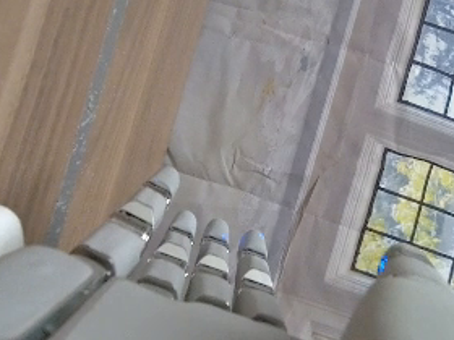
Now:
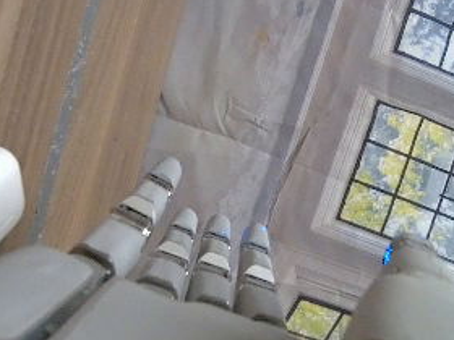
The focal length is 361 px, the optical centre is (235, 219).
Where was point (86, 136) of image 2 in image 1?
[93, 192]
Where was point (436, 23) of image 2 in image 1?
[438, 73]
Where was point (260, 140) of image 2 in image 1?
[268, 190]
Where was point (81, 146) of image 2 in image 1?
[88, 202]
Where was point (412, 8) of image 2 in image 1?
[414, 60]
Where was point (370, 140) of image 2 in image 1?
[380, 187]
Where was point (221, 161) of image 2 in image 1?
[229, 212]
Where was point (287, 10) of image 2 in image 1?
[292, 65]
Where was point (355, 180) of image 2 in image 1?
[368, 228]
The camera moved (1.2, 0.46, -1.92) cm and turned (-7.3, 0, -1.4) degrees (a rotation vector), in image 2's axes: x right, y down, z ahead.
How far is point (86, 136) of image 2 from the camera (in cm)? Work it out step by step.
In image 1: (93, 192)
Lens distortion: small, but non-square pixels can throw off triangulation
Depth ≈ 30.0 cm
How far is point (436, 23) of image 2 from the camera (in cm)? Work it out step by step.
In image 1: (438, 73)
Lens distortion: small, but non-square pixels can throw off triangulation
Depth ≈ 50.2 cm
